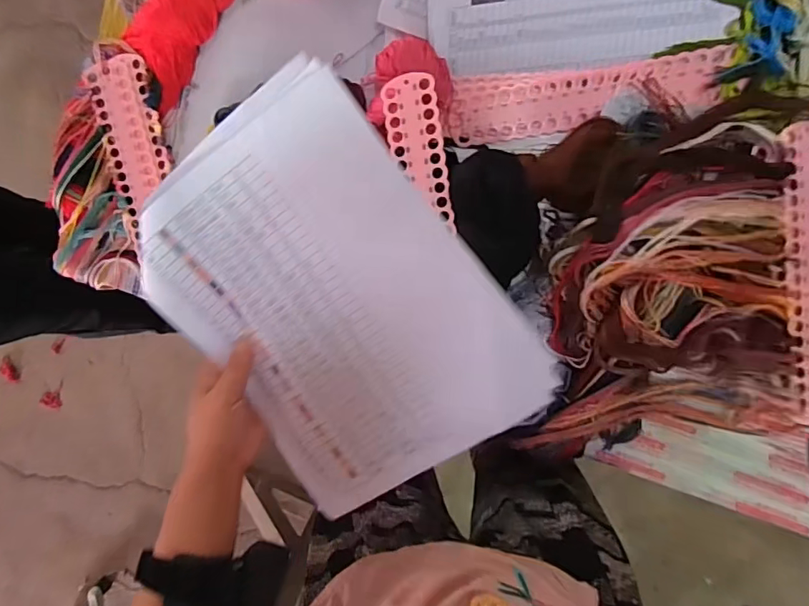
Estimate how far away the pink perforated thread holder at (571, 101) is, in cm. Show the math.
Endpoints: (446, 114), (710, 83)
Actual span ≈ 29.2 cm
Apparent span = √((710 - 446)² + (114 - 83)²) = 266 px
Focal length ≈ 490 px
Distance from the camera = focal length · actual span / apparent span = 490 · 29.2 / 266 = 53.8 cm
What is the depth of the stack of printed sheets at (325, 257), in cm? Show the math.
Endpoints: (210, 133), (463, 453)
Actual span ≈ 30.7 cm
Apparent span = √((463 - 210)² + (453 - 133)²) = 408 px
Distance from the camera = focal length · actual span / apparent span = 490 · 30.7 / 408 = 36.9 cm
